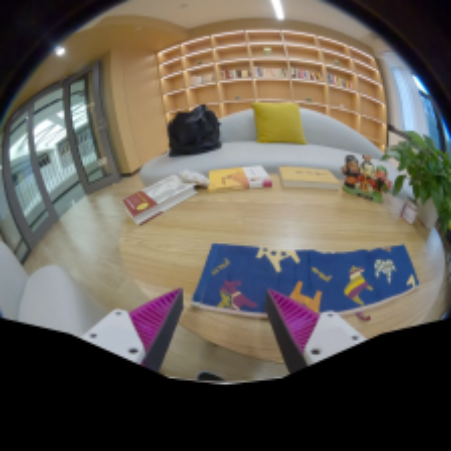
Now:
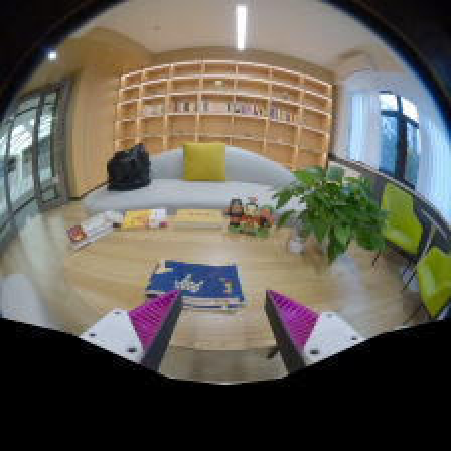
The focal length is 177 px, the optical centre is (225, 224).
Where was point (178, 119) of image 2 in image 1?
[232, 87]
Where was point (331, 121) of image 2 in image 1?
[383, 92]
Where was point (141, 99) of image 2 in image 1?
[187, 71]
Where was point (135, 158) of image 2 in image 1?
[202, 117]
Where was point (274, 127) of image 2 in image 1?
[334, 94]
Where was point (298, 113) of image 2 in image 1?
[354, 81]
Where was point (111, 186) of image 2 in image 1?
[174, 151]
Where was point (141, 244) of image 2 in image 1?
[247, 209]
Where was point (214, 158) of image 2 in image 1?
[290, 118]
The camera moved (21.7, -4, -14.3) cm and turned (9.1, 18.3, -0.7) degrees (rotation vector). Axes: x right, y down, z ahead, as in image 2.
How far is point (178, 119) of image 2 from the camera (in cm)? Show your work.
In image 1: (232, 87)
Lens distortion: too large to triangulate
Depth ≈ 262.7 cm
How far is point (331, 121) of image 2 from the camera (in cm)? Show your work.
In image 1: (383, 92)
Lens distortion: too large to triangulate
Depth ≈ 232.1 cm
